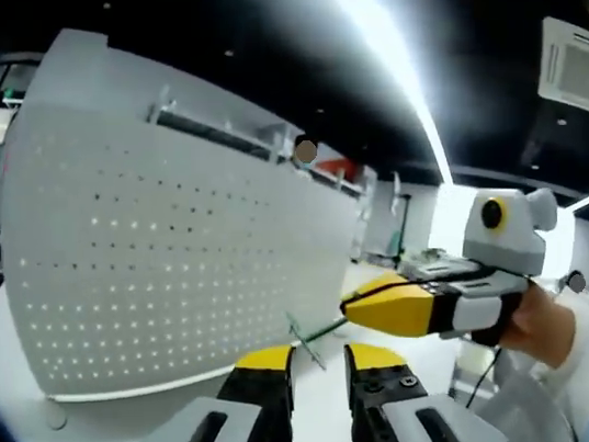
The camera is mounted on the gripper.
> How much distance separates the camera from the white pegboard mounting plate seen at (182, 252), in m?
0.276 m
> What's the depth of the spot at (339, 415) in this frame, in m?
0.272 m
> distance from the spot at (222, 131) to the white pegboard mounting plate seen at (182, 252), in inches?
89.1 in
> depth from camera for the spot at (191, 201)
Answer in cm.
27.7 cm
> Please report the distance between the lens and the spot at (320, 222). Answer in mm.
490 mm
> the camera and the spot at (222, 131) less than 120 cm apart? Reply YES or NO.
NO
